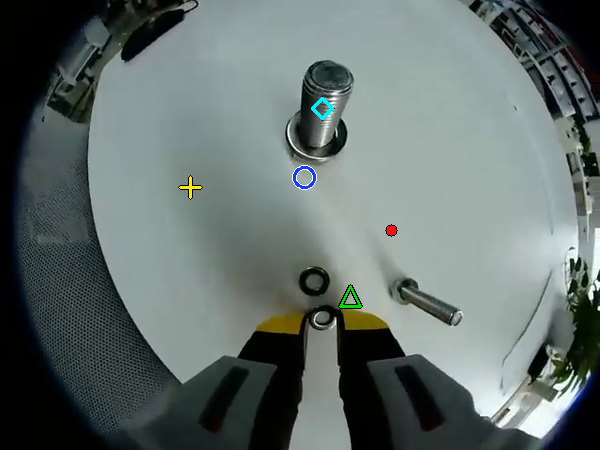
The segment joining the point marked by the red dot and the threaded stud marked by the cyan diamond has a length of 0.089 m.
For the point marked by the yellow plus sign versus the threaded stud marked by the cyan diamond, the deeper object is the point marked by the yellow plus sign.
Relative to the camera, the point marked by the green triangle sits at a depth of 0.121 m.
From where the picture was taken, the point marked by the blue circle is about 0.120 m away.
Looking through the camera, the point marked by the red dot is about 0.124 m away.
